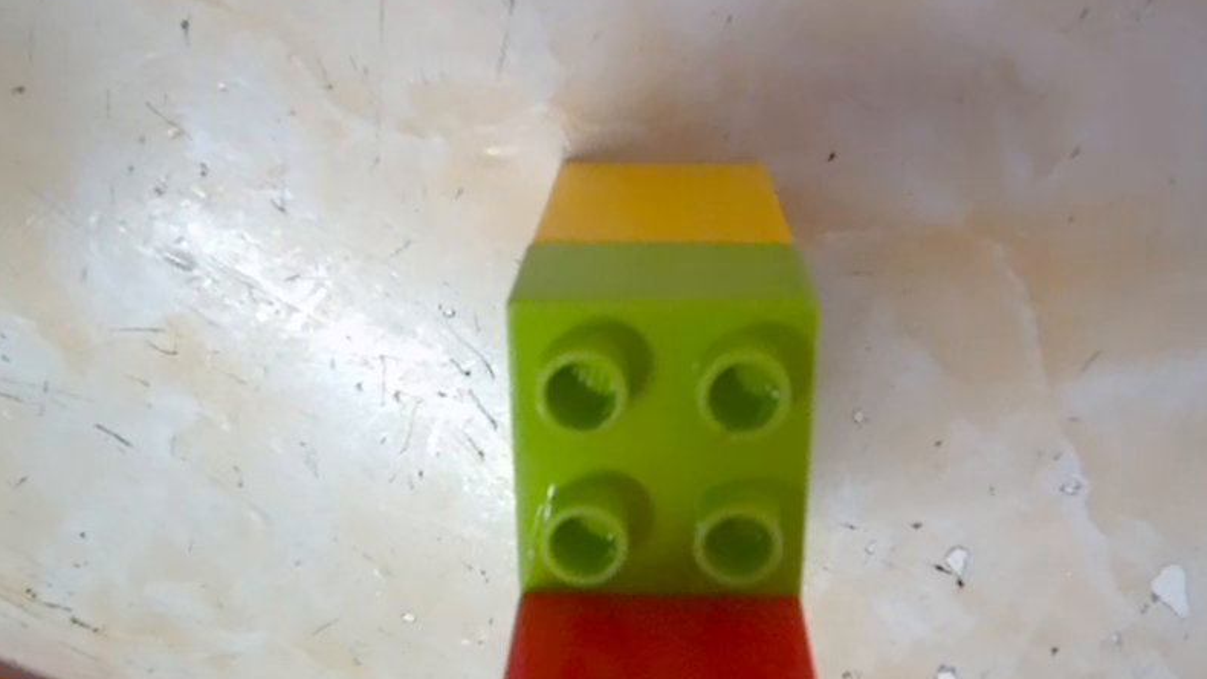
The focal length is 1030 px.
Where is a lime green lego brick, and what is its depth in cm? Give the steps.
Location: (656, 337)
Edges: (512, 419), (810, 419)
Apparent size = 810 − 512 = 298 px
Real size ≈ 3.1 cm
Depth = focal length × real size / apparent size = 1030 × 3.1 / 298 = 10.7 cm
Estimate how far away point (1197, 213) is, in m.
0.157
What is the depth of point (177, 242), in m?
0.161
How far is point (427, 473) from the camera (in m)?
0.175
